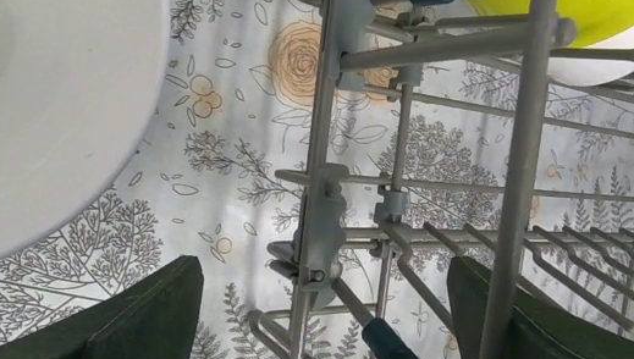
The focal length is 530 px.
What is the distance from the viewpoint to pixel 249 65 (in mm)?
236

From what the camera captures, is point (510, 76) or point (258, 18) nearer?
point (258, 18)

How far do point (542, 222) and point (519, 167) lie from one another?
272 millimetres

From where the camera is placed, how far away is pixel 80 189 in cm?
12.9

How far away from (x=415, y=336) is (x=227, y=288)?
0.122 meters

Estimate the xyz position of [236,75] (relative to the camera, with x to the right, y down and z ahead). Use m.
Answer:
(-0.035, -0.046, 0.234)

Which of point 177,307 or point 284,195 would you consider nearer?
point 177,307

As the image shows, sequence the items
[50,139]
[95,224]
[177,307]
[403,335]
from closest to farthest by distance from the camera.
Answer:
[177,307] → [50,139] → [95,224] → [403,335]

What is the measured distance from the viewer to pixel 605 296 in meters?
0.384

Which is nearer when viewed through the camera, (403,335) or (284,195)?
(284,195)

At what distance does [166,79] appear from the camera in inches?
8.70

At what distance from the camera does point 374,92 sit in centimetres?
24.6

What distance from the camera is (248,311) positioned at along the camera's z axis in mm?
250

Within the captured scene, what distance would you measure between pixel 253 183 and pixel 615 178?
273 mm

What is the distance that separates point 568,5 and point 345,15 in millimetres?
76

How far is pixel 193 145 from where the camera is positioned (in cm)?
22.9

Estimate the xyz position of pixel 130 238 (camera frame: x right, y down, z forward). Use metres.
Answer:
(-0.078, 0.025, 0.222)

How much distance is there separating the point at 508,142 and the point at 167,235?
0.673ft

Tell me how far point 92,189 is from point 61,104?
4.1cm

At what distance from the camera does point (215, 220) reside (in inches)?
9.38

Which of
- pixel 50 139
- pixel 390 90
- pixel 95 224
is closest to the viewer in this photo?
pixel 50 139

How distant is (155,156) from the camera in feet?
0.731

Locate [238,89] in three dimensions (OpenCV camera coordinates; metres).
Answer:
(-0.034, -0.040, 0.235)
